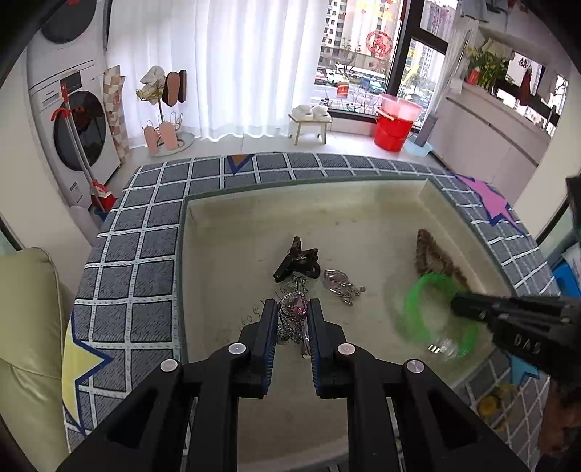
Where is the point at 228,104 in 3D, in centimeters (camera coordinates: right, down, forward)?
(-46.7, -104.5, 134.3)

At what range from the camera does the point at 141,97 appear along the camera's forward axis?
1.02 meters

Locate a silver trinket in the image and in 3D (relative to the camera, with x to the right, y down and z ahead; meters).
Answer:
(339, 283), at (0.036, 0.027, 0.167)

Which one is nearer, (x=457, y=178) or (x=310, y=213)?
(x=310, y=213)

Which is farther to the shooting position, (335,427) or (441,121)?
(441,121)

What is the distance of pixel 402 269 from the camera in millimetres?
188

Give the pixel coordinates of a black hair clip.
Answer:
(298, 257)

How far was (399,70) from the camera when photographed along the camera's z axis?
4.262 feet

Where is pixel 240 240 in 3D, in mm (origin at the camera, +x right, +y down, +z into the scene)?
(-46, -7, 193)

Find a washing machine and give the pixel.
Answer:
(80, 131)

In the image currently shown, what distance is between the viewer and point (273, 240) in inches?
7.71

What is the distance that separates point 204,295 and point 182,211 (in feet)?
0.24

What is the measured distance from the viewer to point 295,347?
13.8 centimetres

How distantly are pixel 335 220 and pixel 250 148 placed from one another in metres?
1.45

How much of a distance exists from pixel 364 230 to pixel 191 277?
0.534 feet

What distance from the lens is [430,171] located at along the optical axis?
1.087 ft

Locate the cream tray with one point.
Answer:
(309, 203)

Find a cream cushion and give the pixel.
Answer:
(25, 326)

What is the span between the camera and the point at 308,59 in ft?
3.75

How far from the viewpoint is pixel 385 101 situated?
137.6cm

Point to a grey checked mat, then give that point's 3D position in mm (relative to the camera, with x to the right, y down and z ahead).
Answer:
(138, 254), at (-145, 6, 175)

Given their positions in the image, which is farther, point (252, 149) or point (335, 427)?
point (252, 149)

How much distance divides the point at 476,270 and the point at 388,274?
13.0 cm
